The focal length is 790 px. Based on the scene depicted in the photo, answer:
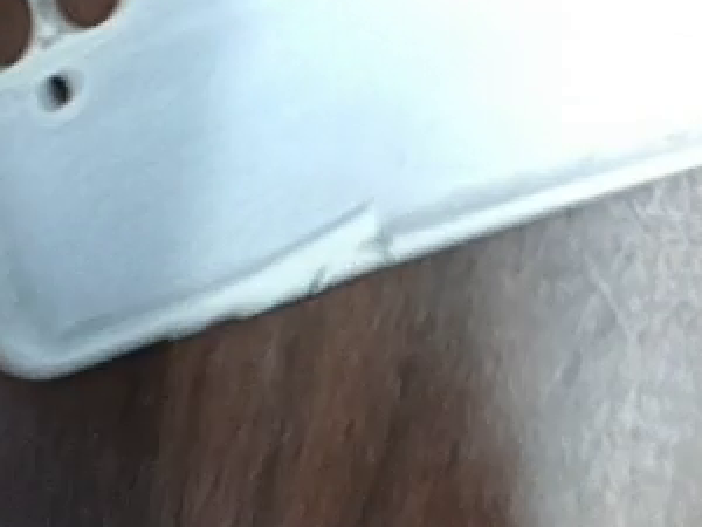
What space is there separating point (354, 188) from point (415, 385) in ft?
0.11

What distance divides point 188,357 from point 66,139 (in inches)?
1.66

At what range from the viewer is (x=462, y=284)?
123 mm

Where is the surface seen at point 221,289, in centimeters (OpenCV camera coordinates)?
(-2.1, 0.4, 12.6)

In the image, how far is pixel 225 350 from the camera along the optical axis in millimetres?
127

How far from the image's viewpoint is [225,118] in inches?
4.90

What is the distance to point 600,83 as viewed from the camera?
0.12 meters

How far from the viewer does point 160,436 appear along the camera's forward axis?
0.13m

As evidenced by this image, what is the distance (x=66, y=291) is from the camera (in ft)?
0.42

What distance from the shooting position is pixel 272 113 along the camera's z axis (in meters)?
0.12

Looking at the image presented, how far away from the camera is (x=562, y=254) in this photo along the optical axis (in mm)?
121

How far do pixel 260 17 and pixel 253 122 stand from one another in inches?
0.68

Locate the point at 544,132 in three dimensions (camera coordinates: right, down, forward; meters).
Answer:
(0.030, -0.021, 0.120)

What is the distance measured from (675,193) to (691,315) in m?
0.02

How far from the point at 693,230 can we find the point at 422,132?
0.05 metres

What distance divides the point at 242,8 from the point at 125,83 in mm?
23

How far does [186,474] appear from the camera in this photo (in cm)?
12.9

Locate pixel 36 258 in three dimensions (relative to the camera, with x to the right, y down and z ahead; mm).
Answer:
(-54, -1, 129)
